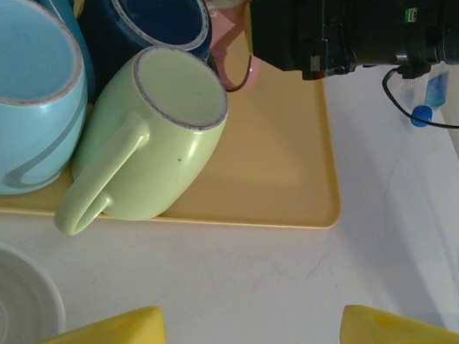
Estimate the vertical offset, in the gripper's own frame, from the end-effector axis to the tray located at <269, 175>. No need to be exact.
down by 6 cm
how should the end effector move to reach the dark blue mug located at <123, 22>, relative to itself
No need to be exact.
left by 8 cm, up by 8 cm, forward by 16 cm
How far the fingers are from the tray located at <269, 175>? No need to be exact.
27 cm
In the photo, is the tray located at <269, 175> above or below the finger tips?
above
